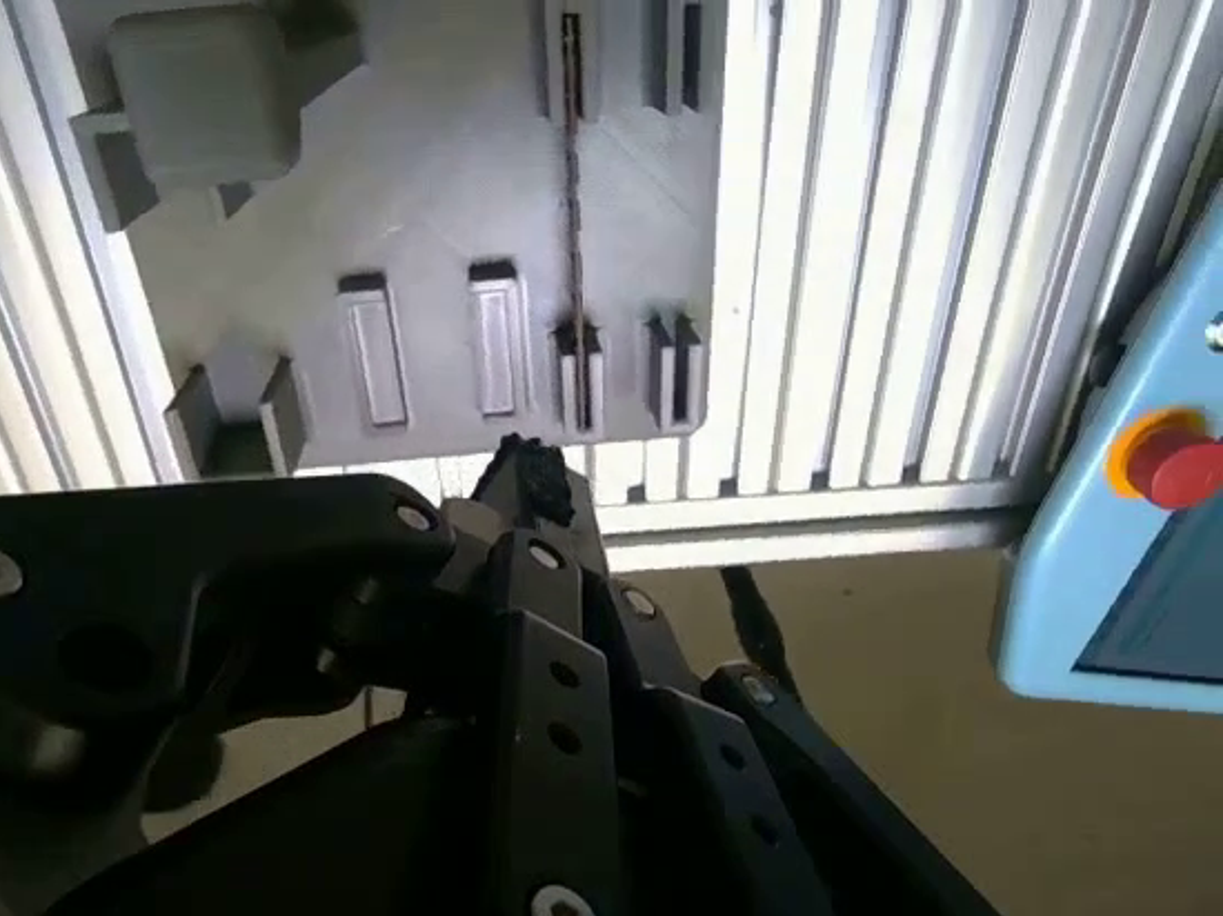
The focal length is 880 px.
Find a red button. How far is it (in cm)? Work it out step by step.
Position in the image: (1175, 465)
Edges: (1175, 427), (1175, 508)
Size in the image = 508 − 427 = 81 px
True size ≈ 2.9 cm
Distance = focal length × true size / size in the image = 880 × 2.9 / 81 = 31.5 cm
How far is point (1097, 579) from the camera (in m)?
0.360
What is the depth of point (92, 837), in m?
0.067
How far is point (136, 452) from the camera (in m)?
0.359
